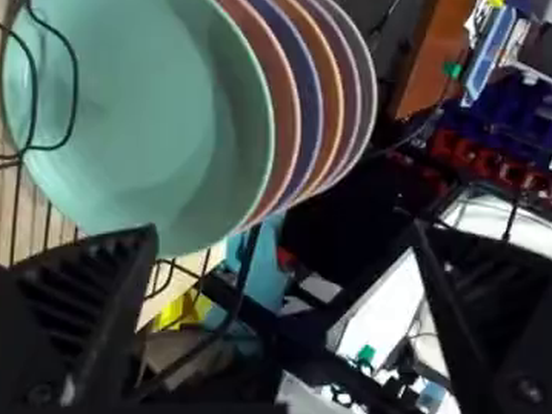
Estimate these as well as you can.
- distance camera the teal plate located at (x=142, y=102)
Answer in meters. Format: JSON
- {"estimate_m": 0.33}
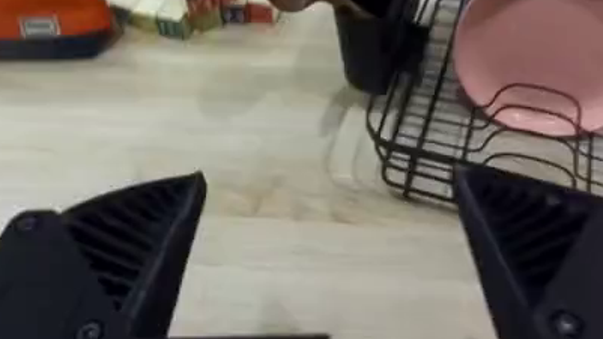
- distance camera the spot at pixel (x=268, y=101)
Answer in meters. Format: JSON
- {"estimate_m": 0.56}
